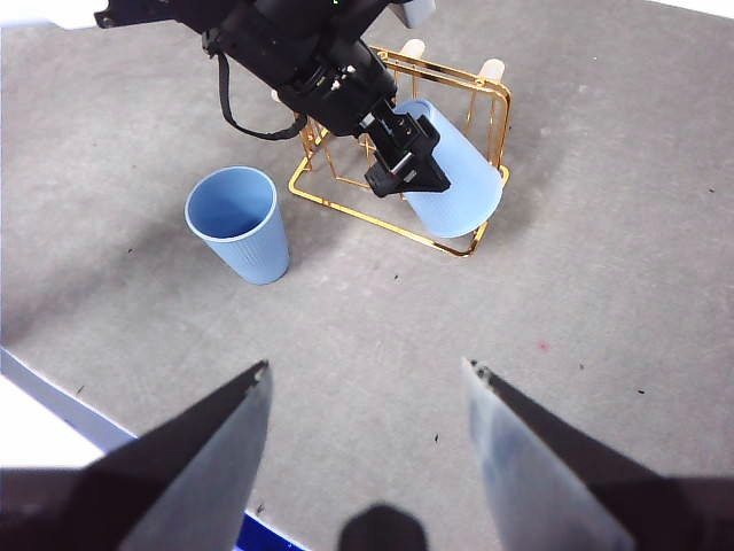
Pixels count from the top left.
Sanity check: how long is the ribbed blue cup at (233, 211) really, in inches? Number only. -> 4.5
